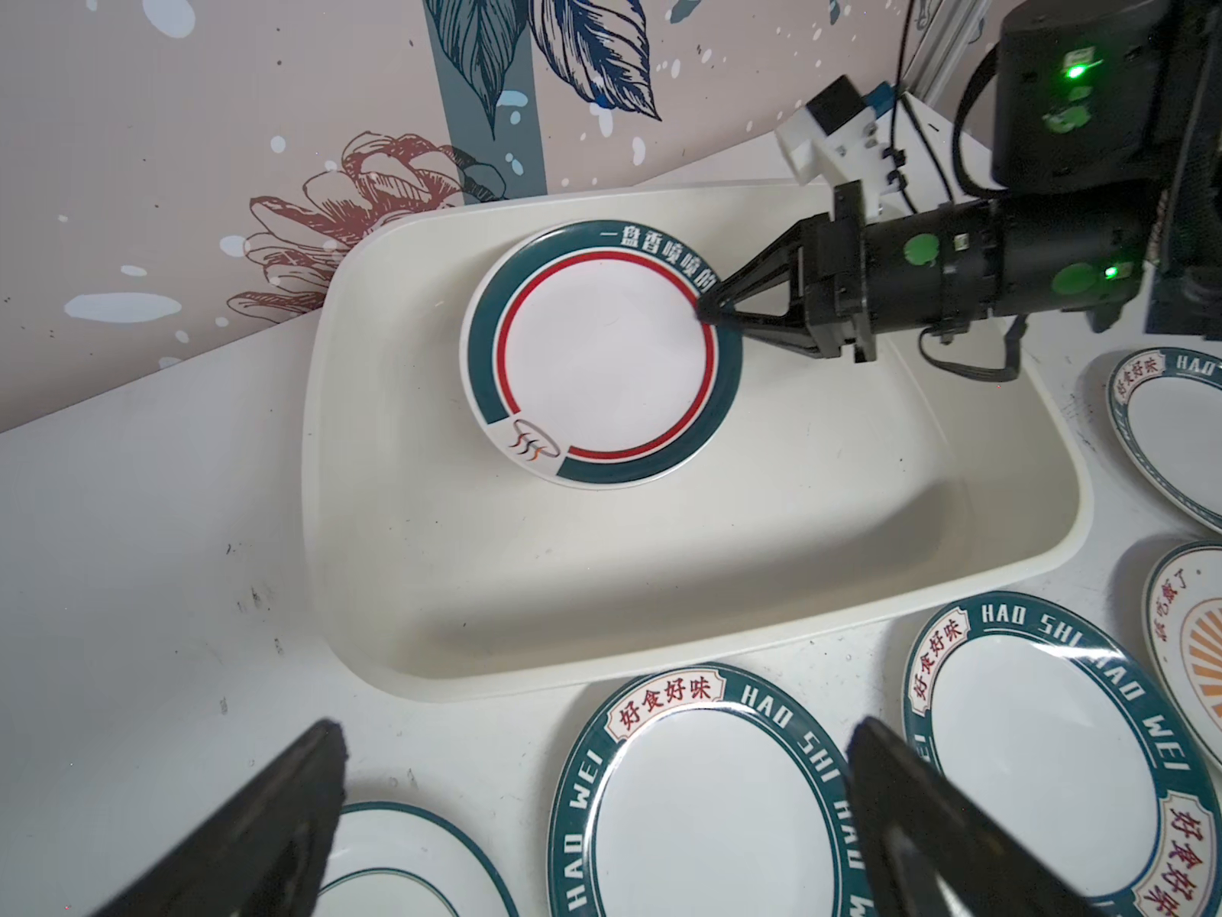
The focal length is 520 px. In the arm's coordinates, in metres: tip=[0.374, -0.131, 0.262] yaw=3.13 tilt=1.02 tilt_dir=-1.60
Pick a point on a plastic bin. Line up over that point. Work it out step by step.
Plastic bin: at (657, 571)
Spot straight below the gripper: (575, 774)
Offset right in the image ≈ 0.056 m
Offset up in the image ≈ 0.115 m
Image right, in the arm's axes = (cos(yaw), sin(yaw)) = (cos(3.13), sin(3.13)) = (-1.000, 0.012)
Image up, in the arm's axes = (-sin(yaw), cos(yaw)) = (-0.012, -1.000)
Move = offset right · image right + offset up · image up = 0.056 · (-1.000, 0.012) + 0.115 · (-0.012, -1.000) = (-0.057, -0.114) m
Target = tip + move = (0.374, -0.131) + (-0.057, -0.114) = (0.317, -0.245) m
Length of the move = √((-0.057)² + (-0.114)²) = 0.127 m
Lined up before the move (within 0.02 m)? 0.127 ≥ 0.02, so no
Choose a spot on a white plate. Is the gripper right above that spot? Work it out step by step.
White plate: at (602, 354)
Spot straight below the gripper: (575, 774)
Offset right in the image ≈ 0.014 m
Offset up in the image ≈ 0.231 m
Image right, in the arm's axes = (cos(yaw), sin(yaw)) = (cos(3.13), sin(3.13)) = (-1.000, 0.012)
Image up, in the arm's axes = (-sin(yaw), cos(yaw)) = (-0.012, -1.000)
Move = offset right · image right + offset up · image up = 0.014 · (-1.000, 0.012) + 0.231 · (-0.012, -1.000) = (-0.017, -0.231) m
Target = tip + move = (0.374, -0.131) + (-0.017, -0.231) = (0.357, -0.362) m
Length of the move = √((-0.017)² + (-0.231)²) = 0.232 m
Lined up (within 0.02 m)? 0.232 ≥ 0.02, so no
